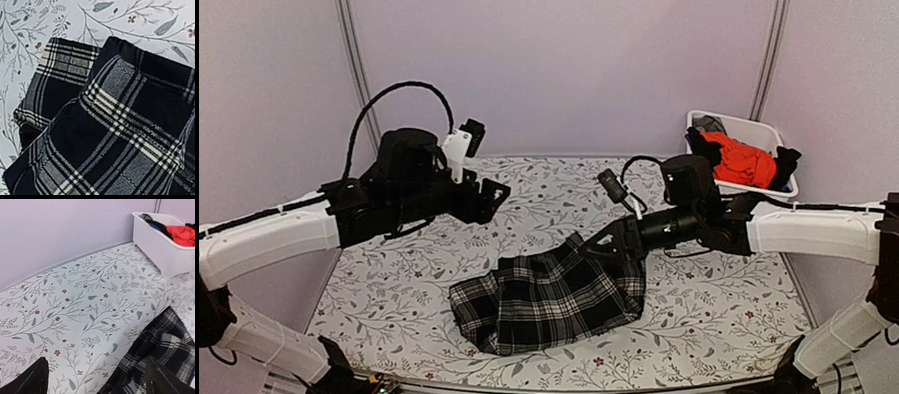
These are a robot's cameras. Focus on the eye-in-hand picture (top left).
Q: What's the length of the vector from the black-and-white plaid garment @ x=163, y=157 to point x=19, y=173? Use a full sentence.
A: From the black-and-white plaid garment @ x=163, y=157 to point x=19, y=173 it is 13.7 centimetres.
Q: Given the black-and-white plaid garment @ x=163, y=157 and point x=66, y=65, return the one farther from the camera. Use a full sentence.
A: Of the black-and-white plaid garment @ x=163, y=157 and point x=66, y=65, the camera is farther from point x=66, y=65.
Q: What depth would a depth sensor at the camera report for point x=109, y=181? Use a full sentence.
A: Point x=109, y=181 is at a depth of 23.4 centimetres.
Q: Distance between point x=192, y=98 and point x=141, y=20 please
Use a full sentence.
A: From point x=192, y=98 to point x=141, y=20 it is 17.1 centimetres.
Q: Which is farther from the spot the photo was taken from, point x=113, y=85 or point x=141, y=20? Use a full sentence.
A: Between point x=113, y=85 and point x=141, y=20, the object deeper in the scene is point x=141, y=20.
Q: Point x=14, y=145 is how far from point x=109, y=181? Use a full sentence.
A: The distance separating point x=109, y=181 and point x=14, y=145 is roughly 19.8 centimetres.
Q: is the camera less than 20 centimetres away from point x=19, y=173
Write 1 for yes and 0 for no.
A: 0
